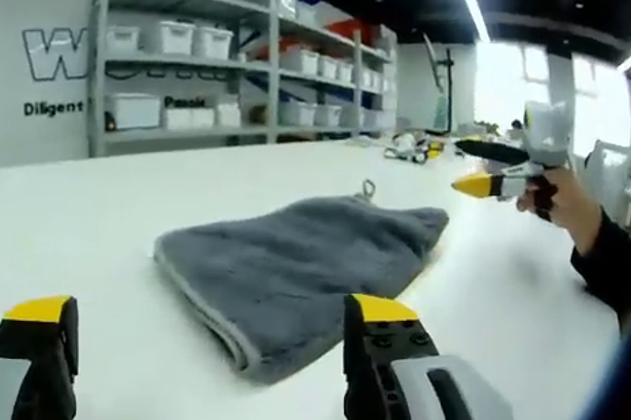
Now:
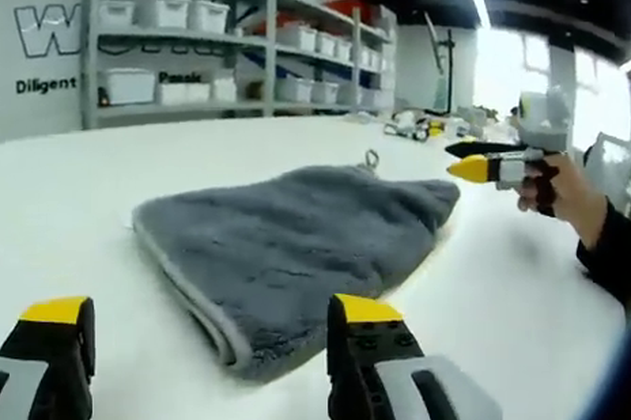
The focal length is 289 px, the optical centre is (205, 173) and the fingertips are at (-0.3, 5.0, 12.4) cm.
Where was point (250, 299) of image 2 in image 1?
[258, 318]
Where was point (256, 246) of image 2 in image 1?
[262, 273]
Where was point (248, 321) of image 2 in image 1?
[257, 335]
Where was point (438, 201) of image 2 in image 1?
[427, 229]
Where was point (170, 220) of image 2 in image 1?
[188, 251]
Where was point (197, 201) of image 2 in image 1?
[210, 234]
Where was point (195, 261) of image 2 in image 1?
[211, 287]
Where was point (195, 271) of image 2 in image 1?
[212, 294]
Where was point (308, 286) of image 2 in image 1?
[306, 306]
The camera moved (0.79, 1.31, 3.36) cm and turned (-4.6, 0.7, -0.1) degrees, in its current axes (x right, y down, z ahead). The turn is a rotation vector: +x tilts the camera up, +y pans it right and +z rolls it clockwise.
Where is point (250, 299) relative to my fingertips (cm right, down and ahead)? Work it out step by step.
Same point in image 1: (258, 318)
Lens distortion: too large to triangulate
Depth ≈ 13.4 cm
Right of the camera ≈ 2.3 cm
Down from the camera ≈ 6.3 cm
From the fingertips = (right, down, depth) - fingertips = (2.3, 6.3, 13.4) - (-0.3, 5.0, 12.4) = (2.6, 1.3, 1.0) cm
Between the fingers? maybe
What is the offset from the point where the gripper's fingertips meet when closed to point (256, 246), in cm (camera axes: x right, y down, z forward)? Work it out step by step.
Same point in image 1: (262, 273)
Lens distortion: small
Corrected for the turn = (262, 273) rotated by (4.6, -0.7, 0.1) degrees = (257, 248)
Shift in y = 248 - 246 = 2 px, too small to triangulate
Depth ≈ 18.7 cm
Right of the camera ≈ 3.4 cm
Down from the camera ≈ 4.9 cm
From the fingertips = (right, down, depth) - fingertips = (3.4, 4.9, 18.7) - (-0.3, 5.0, 12.4) = (3.7, -0.1, 6.3) cm
Between the fingers? no
